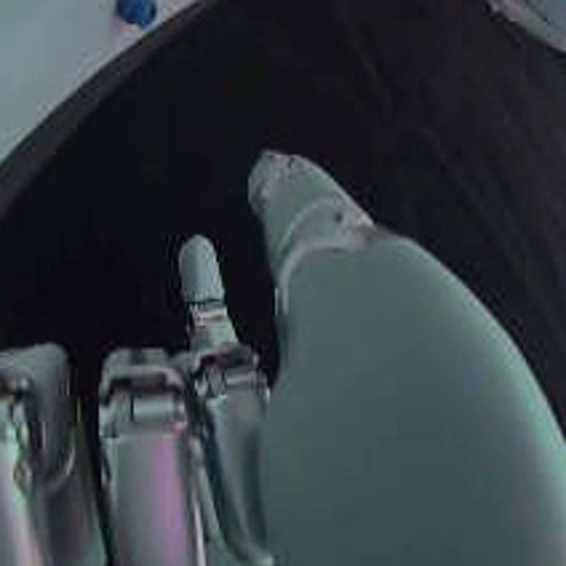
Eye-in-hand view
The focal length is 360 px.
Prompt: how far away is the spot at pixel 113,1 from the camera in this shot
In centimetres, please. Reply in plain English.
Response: Measured from the camera, the spot at pixel 113,1 is 18.0 centimetres away.

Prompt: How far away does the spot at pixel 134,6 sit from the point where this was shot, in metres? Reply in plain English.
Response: In camera coordinates, the spot at pixel 134,6 has a depth of 0.185 metres.

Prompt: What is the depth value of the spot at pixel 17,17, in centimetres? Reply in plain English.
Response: The spot at pixel 17,17 lies at roughly 12.2 centimetres from the camera.

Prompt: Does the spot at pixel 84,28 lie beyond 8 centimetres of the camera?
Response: yes

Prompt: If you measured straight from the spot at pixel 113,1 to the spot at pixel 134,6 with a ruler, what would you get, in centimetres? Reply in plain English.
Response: The vector from the spot at pixel 113,1 to the spot at pixel 134,6 has a length of 1.3 centimetres.

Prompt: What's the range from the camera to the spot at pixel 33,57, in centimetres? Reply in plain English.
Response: The spot at pixel 33,57 lies at roughly 14.8 centimetres from the camera.

